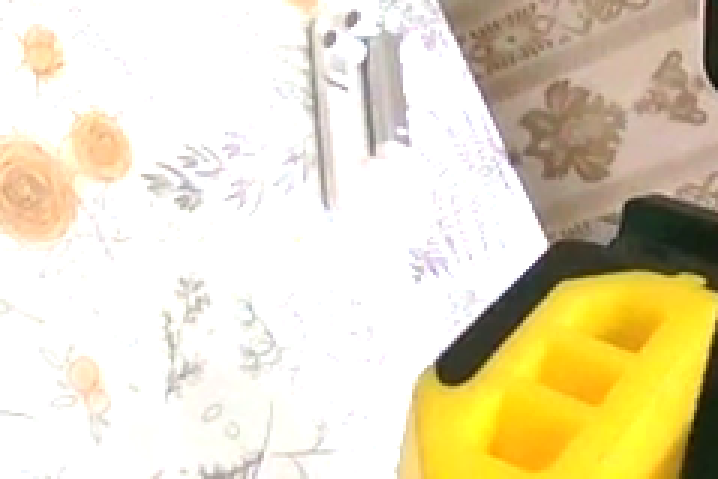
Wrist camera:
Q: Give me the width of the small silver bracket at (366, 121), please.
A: 5 cm
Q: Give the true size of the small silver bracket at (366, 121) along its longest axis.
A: 11 cm
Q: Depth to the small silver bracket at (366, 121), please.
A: 57 cm
